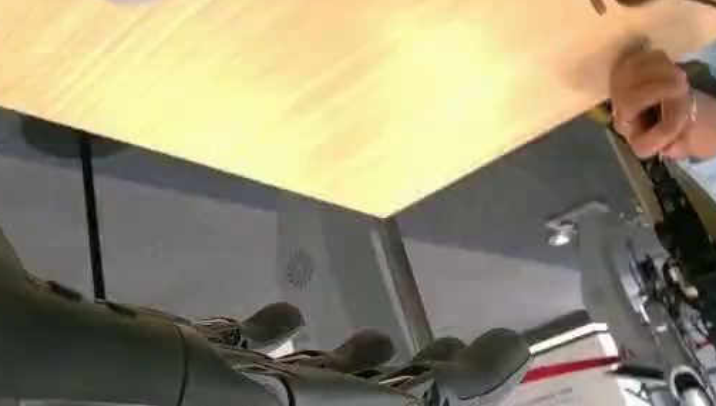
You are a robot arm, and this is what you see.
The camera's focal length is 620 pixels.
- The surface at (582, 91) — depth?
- It's about 22.2 inches away.
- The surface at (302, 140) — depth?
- It's about 20.4 inches away.
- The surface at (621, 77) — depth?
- It's about 20.1 inches away.
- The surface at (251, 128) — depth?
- It's about 18.9 inches away.
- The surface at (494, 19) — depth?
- It's about 17.0 inches away.
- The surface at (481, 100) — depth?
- It's about 21.0 inches away.
